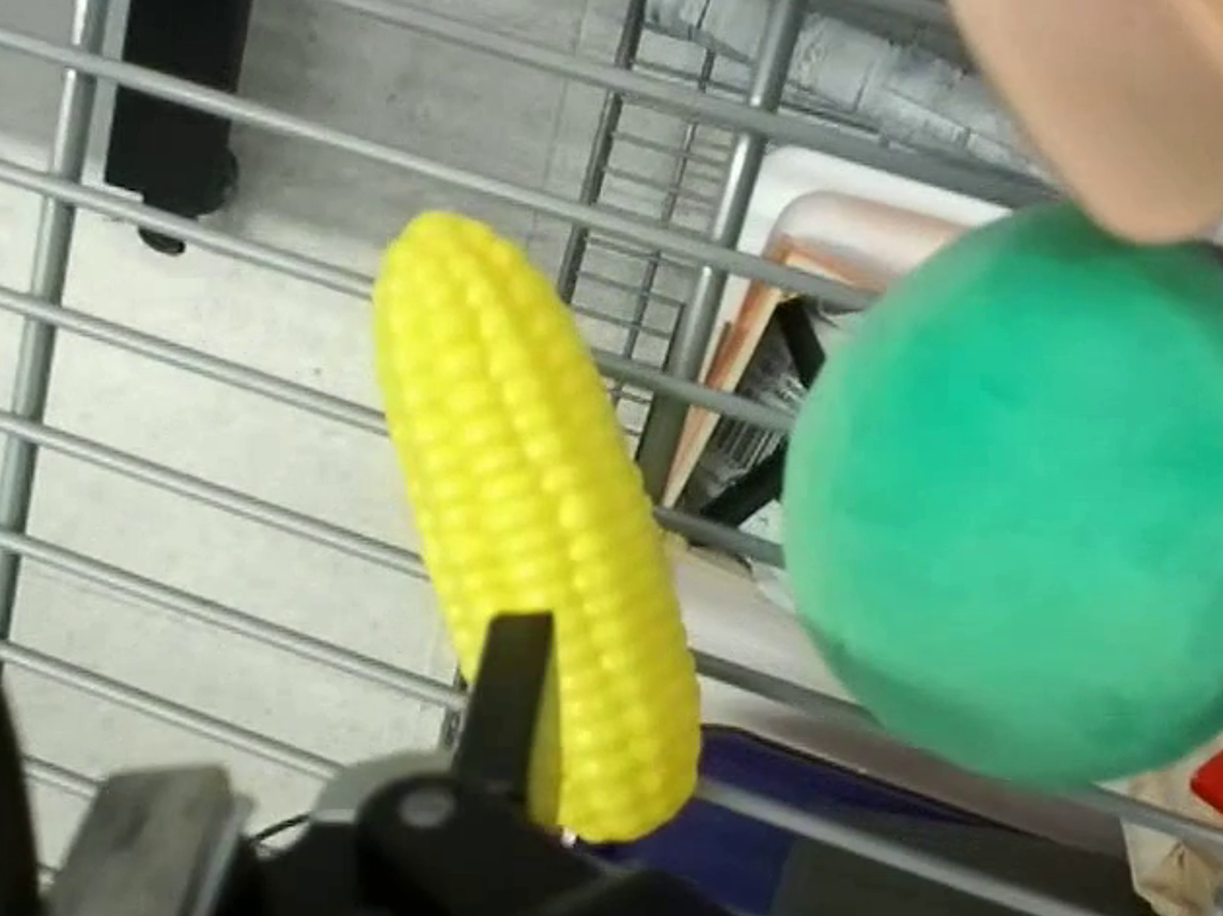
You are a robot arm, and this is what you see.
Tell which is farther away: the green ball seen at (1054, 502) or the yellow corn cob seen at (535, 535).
The yellow corn cob

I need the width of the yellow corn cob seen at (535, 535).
33 mm

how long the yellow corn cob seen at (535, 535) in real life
94 mm

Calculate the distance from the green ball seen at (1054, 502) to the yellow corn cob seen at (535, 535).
71 mm

